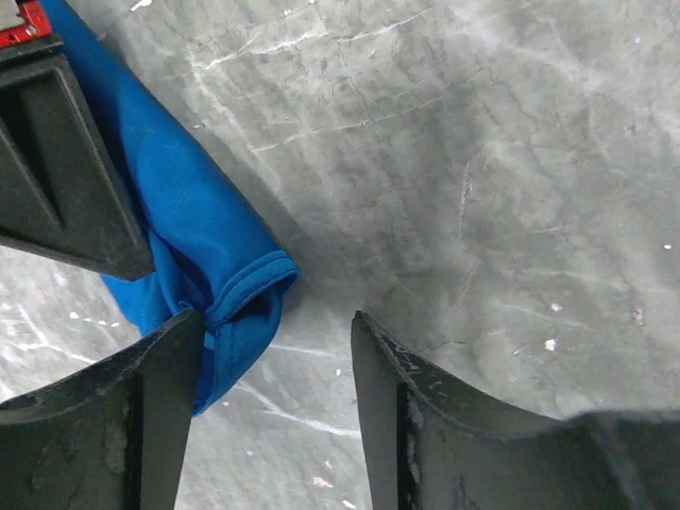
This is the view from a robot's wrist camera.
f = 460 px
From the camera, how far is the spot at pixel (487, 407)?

7.2 centimetres.

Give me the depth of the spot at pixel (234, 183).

16.2 centimetres.

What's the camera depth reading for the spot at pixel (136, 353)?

9.5 centimetres.

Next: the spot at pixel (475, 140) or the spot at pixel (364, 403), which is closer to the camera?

The spot at pixel (364, 403).

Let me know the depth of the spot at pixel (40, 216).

14.0 centimetres.

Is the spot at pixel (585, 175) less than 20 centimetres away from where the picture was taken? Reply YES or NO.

YES.

